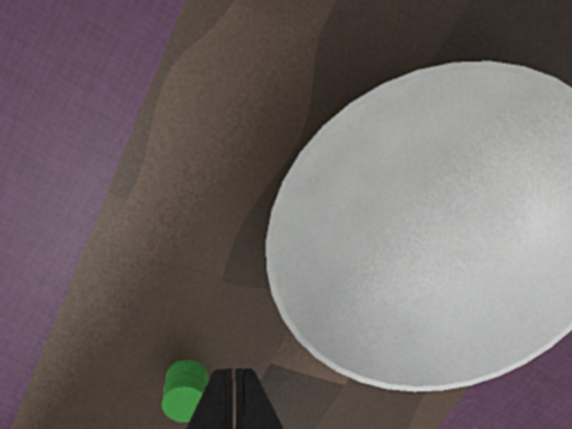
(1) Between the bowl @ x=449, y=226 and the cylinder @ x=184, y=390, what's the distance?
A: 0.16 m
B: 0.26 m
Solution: A: 0.16 m
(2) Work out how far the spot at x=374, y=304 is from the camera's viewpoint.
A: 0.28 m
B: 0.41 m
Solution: A: 0.28 m
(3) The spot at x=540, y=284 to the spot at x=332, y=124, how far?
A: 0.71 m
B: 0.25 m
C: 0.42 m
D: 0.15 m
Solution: D: 0.15 m
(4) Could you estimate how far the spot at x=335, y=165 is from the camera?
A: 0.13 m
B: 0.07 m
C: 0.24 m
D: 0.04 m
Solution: C: 0.24 m
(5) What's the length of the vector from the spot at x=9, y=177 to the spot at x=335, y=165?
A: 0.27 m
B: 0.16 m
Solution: B: 0.16 m
